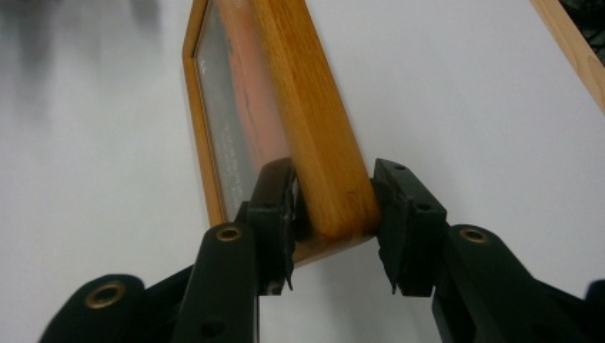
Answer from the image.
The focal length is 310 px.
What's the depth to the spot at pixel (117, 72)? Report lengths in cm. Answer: 23.1 cm.
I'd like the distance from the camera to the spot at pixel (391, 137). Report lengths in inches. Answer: 9.1 in.
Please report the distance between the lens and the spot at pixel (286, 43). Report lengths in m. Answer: 0.095 m.
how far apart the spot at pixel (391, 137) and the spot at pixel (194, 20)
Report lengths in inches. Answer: 6.1 in.
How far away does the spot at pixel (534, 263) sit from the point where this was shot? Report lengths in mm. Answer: 206 mm.
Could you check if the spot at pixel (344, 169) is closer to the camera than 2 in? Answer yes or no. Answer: No.
